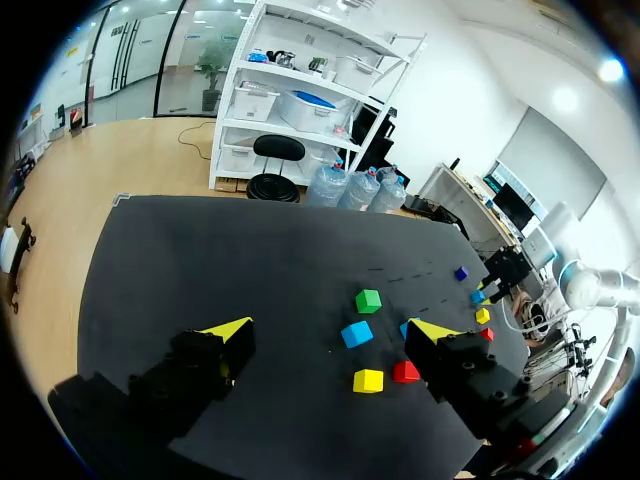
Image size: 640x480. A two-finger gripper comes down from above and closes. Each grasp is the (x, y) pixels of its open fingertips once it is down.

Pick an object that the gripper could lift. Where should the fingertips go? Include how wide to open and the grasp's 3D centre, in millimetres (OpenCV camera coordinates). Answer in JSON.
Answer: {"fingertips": [[345, 370], [384, 377]], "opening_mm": 67, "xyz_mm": [52, 187, 259]}

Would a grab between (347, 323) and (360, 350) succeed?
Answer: Yes

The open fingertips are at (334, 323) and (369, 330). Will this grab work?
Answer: Yes

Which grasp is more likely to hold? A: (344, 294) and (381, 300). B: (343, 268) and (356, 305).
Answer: A

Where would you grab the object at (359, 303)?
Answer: [[360, 287], [368, 322]]

